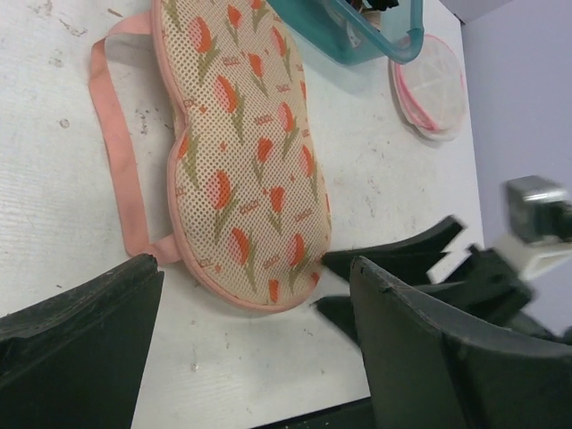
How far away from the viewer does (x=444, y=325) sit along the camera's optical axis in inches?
3.24

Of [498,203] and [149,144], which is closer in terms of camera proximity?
[149,144]

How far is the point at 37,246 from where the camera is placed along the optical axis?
0.25 m

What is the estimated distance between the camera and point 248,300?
0.31 metres

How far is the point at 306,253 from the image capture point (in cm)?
36.2

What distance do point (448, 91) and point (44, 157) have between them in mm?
577

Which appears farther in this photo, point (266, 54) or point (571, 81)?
point (571, 81)

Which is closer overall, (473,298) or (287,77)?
(473,298)

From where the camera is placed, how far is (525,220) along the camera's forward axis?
0.852 feet

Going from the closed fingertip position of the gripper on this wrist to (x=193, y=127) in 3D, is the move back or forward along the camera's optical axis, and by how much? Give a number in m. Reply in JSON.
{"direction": "forward", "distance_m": 0.136}

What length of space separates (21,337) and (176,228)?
0.690 ft

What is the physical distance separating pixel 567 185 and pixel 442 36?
0.36m

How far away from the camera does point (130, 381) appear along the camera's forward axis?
0.377 ft

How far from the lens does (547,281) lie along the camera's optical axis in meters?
0.72

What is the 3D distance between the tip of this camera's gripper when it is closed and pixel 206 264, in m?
0.14

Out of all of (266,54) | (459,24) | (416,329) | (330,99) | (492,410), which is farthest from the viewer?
(459,24)

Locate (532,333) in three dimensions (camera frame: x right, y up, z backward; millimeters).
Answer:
(171, -83, -275)

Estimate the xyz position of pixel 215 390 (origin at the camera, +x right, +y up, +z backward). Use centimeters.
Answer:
(-6.0, -15.0, -32.4)

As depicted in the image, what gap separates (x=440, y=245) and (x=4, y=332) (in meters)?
0.32

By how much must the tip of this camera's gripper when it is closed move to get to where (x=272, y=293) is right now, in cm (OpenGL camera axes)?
(0.1, -4.9, -18.2)

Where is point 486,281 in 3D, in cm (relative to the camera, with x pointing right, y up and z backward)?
(12.2, -4.1, -24.1)

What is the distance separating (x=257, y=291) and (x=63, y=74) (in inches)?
8.79

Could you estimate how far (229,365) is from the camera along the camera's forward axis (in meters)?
0.34

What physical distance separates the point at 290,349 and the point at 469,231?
1.575ft

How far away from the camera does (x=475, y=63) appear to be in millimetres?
873

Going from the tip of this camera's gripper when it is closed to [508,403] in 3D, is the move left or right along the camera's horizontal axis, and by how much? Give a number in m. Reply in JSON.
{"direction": "right", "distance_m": 0.044}

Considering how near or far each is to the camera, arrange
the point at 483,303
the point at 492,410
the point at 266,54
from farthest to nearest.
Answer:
the point at 266,54 → the point at 483,303 → the point at 492,410
